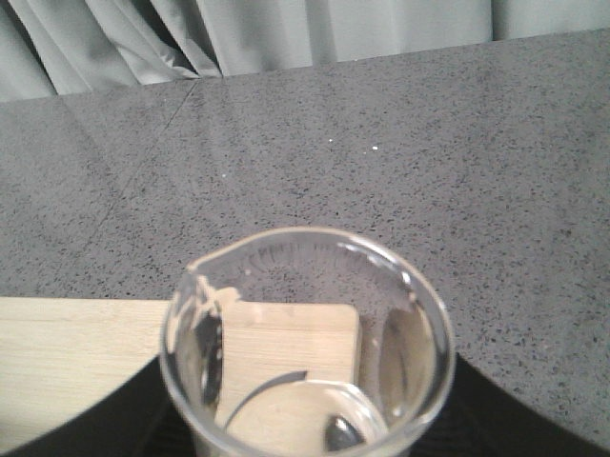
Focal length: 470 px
* **the spot at (399, 293) range from camera:** 0.100 m
* **viewer distance to the spot at (438, 112):** 0.394 m
* **measured depth of the spot at (268, 266):** 0.101 m
* **more remote of the spot at (380, 99) and the spot at (283, 303):** the spot at (380, 99)
* **farthest of the spot at (314, 361) and the spot at (589, 53):** the spot at (589, 53)
